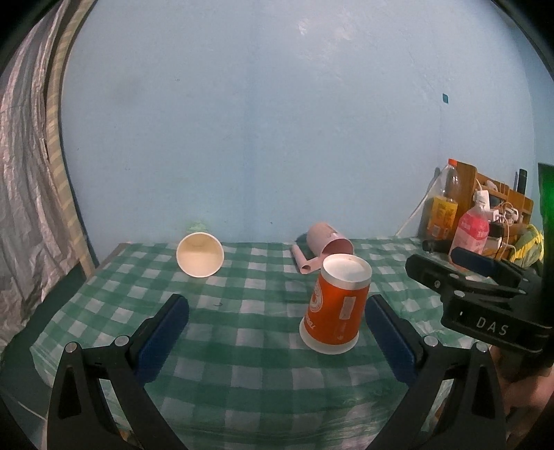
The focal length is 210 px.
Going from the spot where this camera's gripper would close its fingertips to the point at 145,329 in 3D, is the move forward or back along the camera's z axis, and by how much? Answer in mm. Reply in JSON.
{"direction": "back", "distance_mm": 60}

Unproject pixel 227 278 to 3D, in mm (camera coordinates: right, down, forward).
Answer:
(-89, 82, 374)

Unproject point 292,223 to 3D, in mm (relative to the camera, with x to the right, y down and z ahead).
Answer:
(39, -22, 512)

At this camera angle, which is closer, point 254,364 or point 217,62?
point 254,364

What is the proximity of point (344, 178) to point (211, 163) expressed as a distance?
30.8 cm

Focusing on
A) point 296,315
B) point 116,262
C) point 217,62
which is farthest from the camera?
point 116,262

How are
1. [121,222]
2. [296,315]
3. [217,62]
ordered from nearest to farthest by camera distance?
[296,315] < [217,62] < [121,222]

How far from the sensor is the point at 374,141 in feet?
1.47

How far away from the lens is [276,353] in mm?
234

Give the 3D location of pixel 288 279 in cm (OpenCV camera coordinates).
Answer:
(2.2, 8.4, 38.1)

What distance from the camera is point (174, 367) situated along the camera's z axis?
196mm

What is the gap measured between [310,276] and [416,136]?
0.48 metres

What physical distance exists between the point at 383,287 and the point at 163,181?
0.52 metres

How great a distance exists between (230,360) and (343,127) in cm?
49.4

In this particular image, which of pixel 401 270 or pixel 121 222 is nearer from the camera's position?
pixel 401 270

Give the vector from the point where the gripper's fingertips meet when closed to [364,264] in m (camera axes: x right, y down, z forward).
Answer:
(0.104, 0.002, 0.104)

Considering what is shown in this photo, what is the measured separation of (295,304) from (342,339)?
0.356 ft

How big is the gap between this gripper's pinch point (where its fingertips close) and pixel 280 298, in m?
0.21

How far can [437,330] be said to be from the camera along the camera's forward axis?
241mm

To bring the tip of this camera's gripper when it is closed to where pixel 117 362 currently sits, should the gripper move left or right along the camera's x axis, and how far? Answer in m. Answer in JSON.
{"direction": "left", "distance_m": 0.056}

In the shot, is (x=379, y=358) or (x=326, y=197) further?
(x=326, y=197)

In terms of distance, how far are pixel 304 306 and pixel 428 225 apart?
50.9 cm

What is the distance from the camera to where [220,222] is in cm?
48.8

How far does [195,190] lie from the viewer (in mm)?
450

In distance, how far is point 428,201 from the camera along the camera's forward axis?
0.53 meters

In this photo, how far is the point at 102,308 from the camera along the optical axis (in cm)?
25.2

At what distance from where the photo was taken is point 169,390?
0.17 metres
